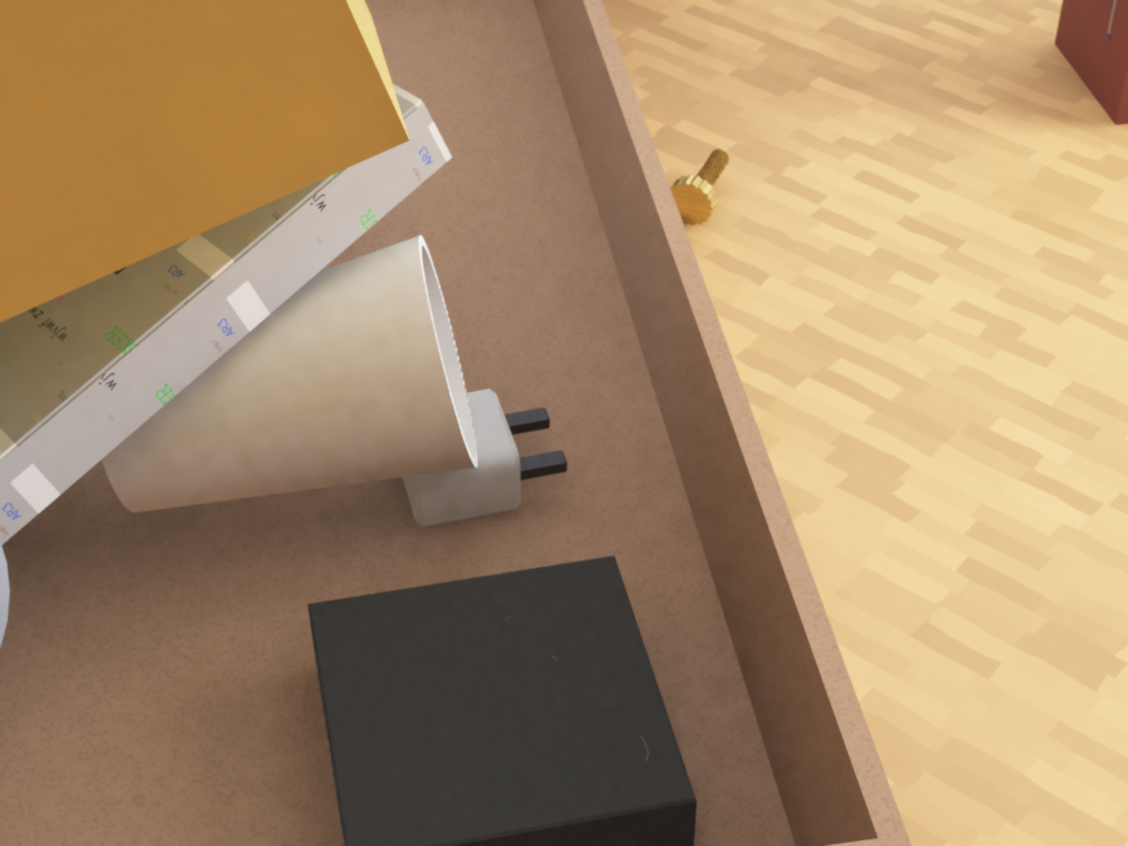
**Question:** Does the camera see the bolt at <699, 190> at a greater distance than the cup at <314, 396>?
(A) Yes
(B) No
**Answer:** A

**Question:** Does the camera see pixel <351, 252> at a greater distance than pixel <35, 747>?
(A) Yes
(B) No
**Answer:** A

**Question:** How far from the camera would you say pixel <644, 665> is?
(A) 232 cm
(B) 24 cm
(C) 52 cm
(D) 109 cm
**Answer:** C

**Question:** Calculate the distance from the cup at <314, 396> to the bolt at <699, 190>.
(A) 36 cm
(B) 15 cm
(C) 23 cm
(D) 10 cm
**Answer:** C

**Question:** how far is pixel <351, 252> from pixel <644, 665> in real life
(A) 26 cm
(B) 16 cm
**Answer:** A

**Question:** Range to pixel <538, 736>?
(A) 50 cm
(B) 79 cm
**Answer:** A

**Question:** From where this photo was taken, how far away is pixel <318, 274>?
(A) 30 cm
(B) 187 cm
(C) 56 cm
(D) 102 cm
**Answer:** C

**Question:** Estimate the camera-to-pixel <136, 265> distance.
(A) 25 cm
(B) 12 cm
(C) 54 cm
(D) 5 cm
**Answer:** C

